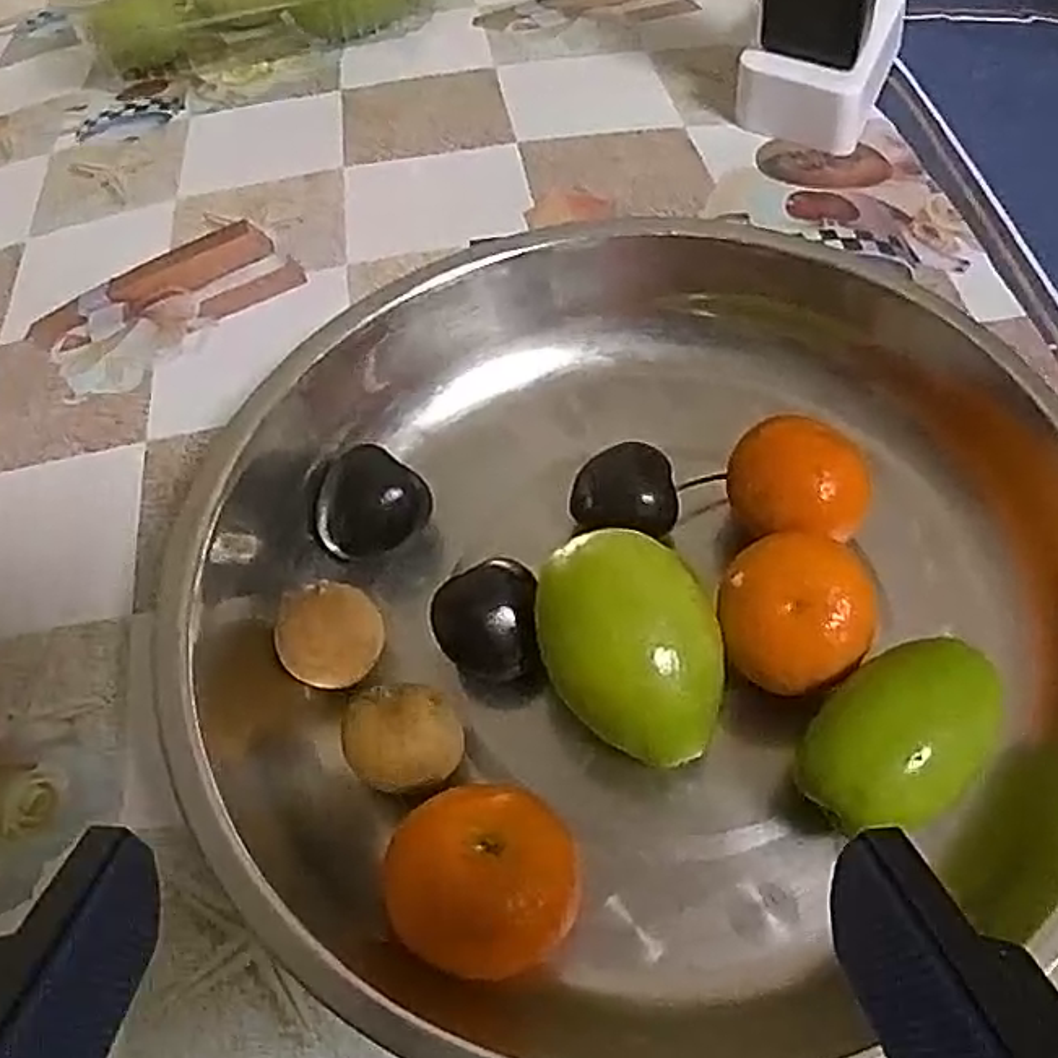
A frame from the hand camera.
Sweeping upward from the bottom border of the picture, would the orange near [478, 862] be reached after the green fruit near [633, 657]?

no

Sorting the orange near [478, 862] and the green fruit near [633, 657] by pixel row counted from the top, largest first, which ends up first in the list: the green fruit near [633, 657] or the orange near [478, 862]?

the orange

